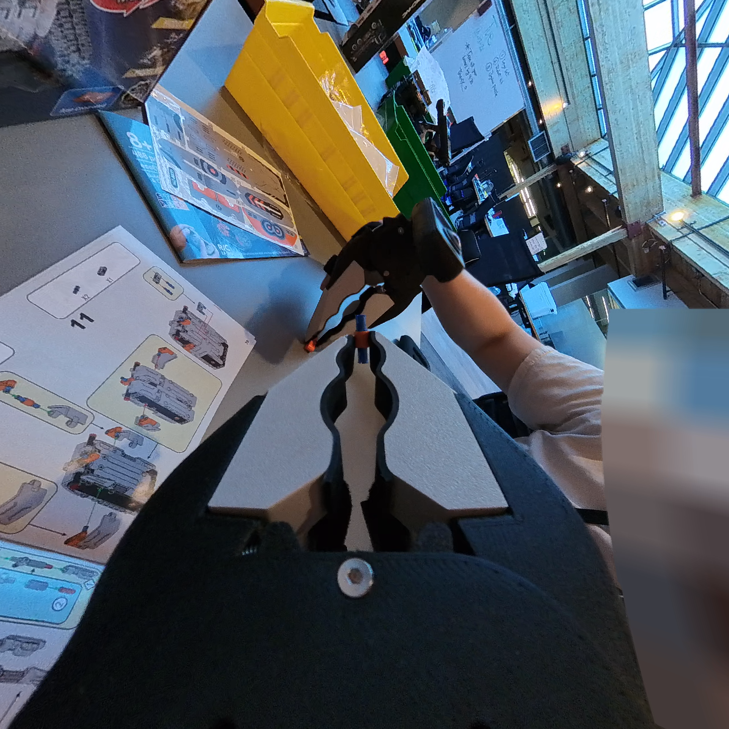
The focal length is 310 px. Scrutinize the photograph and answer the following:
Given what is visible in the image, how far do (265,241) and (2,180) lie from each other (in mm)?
197

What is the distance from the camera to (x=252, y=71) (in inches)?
14.44

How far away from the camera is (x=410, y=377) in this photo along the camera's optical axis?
103 millimetres

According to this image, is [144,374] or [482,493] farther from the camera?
[144,374]

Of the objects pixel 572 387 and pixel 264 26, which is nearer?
pixel 264 26

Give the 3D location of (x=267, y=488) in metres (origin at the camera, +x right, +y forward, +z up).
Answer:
(-0.022, 0.068, -0.028)

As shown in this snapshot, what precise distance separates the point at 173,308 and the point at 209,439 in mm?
194

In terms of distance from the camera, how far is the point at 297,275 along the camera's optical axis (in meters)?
0.375

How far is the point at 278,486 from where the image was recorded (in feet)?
0.226

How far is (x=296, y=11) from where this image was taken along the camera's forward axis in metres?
0.412

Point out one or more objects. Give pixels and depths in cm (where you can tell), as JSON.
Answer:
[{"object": "sticker sheet", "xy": [221, 173], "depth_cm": 32.1}, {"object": "long yellow bin", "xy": [315, 114], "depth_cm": 38.7}, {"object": "blue booklet", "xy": [205, 236], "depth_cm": 27.5}, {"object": "grey desk", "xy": [59, 185], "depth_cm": 19.9}, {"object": "dark printed box", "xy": [98, 51], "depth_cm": 18.3}, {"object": "small blue-and-orange peg", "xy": [360, 335]}]

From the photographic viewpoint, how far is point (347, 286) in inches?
12.47

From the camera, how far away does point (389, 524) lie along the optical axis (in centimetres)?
33.4

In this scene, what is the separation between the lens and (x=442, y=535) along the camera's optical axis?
59 millimetres

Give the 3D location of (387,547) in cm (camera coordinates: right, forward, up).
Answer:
(2.4, 31.9, -19.1)

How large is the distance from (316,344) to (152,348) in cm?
16.5

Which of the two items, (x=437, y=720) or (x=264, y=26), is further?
(x=264, y=26)

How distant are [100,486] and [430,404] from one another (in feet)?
0.588
